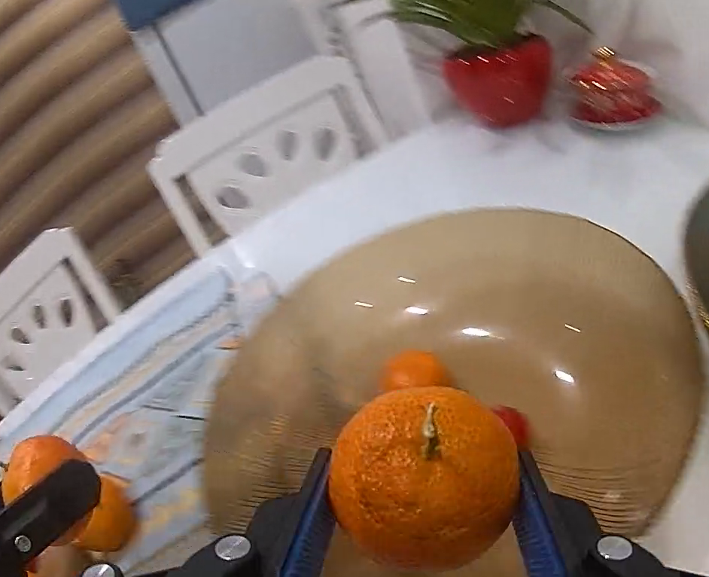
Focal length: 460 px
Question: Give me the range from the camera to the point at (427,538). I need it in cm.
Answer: 8.5 cm

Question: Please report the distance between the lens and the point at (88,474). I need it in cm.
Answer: 13.1 cm

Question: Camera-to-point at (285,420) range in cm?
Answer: 30.2 cm

